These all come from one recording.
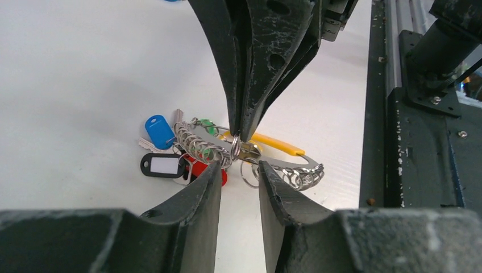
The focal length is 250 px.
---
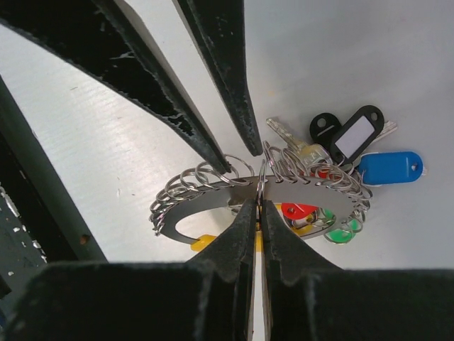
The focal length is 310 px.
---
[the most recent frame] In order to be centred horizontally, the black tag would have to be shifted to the left.
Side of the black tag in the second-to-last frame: left.
